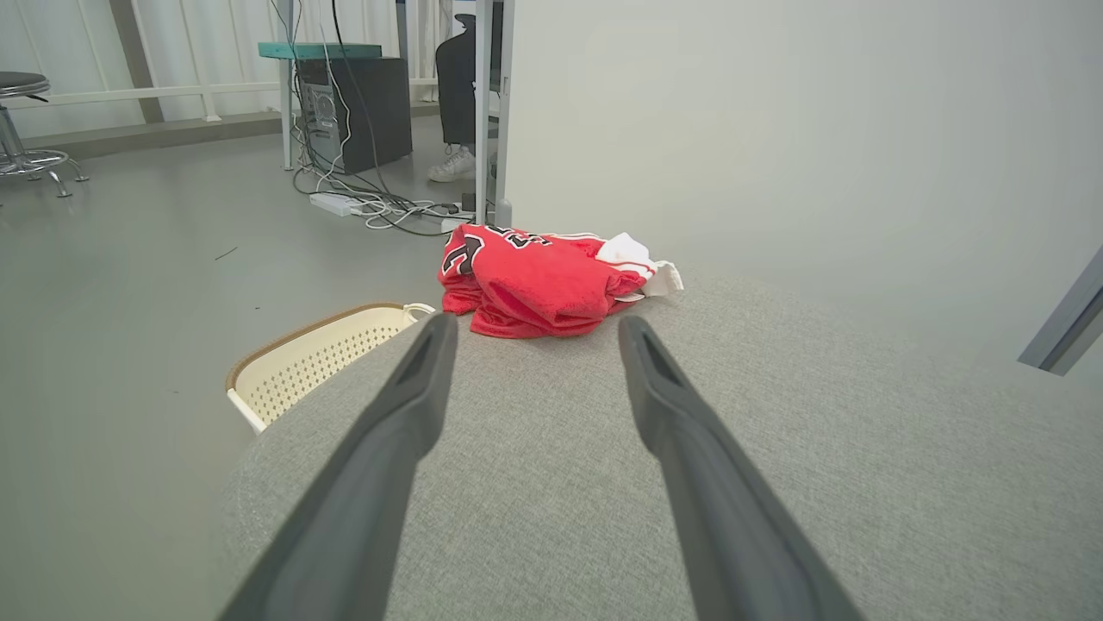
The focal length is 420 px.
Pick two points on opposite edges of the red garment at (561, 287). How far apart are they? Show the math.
Physical size: about 17.3 cm
Endpoints: (438, 277), (632, 293)
Size in pixels = sqrt((632 - 438)^2 + (293 - 277)^2) = 195 px
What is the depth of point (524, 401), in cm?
28.9
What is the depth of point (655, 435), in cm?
7.9
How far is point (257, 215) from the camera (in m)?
1.532
